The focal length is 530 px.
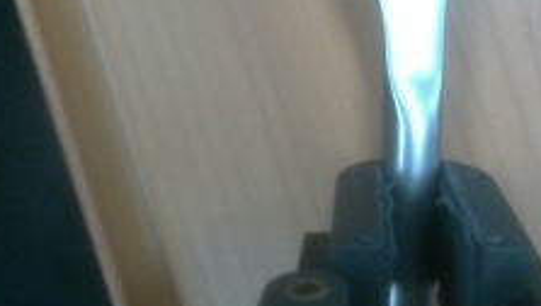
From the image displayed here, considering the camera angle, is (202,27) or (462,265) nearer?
(462,265)

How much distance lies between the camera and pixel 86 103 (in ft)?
0.436

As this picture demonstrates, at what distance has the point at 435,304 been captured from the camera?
0.089m

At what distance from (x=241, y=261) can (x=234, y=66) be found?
45 mm

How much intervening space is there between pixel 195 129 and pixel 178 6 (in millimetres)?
29

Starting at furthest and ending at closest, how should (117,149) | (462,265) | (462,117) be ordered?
1. (117,149)
2. (462,117)
3. (462,265)

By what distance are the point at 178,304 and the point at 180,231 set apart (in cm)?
1.8

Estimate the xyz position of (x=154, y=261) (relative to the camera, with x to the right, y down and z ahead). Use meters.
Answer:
(-0.027, 0.026, 0.132)

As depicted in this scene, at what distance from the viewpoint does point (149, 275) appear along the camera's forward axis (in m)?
0.132

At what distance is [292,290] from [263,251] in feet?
0.185

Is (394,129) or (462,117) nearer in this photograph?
(394,129)

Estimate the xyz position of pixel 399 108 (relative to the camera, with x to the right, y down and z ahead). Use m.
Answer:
(0.022, -0.008, 0.086)

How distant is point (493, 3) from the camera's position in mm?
109

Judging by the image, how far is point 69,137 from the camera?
13.3 cm

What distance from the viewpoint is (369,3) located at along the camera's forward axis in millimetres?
116

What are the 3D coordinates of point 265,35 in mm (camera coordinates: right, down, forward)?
(-1, -27, 122)

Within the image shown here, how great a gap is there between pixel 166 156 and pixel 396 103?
63 millimetres

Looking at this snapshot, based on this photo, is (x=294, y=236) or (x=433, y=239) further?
(x=294, y=236)

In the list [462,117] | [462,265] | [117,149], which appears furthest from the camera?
[117,149]

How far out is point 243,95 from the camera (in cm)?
12.4

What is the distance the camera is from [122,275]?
0.134 meters

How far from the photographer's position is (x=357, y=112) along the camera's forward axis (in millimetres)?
118

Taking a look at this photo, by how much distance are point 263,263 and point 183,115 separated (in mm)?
39
